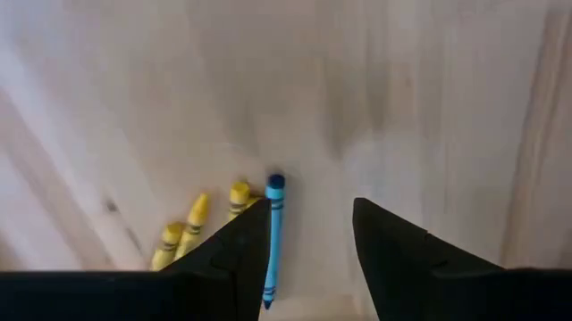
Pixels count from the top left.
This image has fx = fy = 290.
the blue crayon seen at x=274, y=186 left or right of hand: Left.
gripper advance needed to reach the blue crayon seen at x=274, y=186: 21 millimetres.
